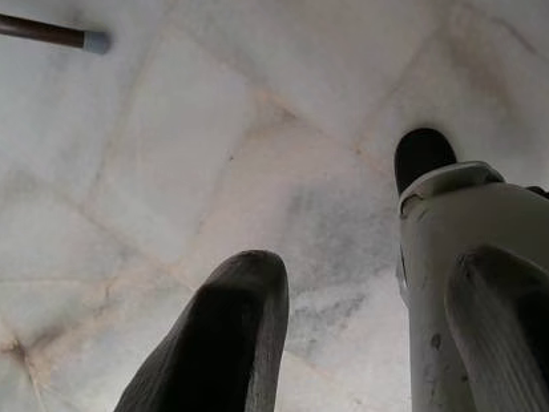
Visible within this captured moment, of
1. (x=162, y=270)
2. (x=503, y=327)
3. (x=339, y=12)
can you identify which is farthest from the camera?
(x=162, y=270)

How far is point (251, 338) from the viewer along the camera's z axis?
68 mm

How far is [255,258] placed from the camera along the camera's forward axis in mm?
91

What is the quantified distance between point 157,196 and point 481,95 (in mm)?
391

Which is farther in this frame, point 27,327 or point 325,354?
point 27,327

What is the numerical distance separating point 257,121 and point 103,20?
0.699ft

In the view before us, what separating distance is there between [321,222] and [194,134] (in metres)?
0.178

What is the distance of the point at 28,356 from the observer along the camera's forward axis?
0.743 meters

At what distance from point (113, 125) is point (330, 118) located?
0.258 meters

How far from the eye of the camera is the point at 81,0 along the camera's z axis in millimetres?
658

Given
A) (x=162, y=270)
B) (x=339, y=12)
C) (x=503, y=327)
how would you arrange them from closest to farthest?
(x=503, y=327) → (x=339, y=12) → (x=162, y=270)

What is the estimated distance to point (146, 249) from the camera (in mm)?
679

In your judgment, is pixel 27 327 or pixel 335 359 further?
pixel 27 327

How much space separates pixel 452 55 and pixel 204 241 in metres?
0.354

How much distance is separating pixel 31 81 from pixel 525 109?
575 millimetres

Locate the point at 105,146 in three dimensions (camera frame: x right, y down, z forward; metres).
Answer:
(-0.199, -0.070, 0.674)

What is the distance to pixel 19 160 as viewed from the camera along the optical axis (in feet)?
2.319

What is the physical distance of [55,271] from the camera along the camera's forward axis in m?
0.716

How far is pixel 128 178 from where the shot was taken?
672 millimetres

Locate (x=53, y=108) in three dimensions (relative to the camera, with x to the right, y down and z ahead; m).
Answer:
(-0.262, -0.116, 0.684)

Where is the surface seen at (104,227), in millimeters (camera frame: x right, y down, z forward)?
(-207, 28, 689)

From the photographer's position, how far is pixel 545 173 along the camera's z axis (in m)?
0.568
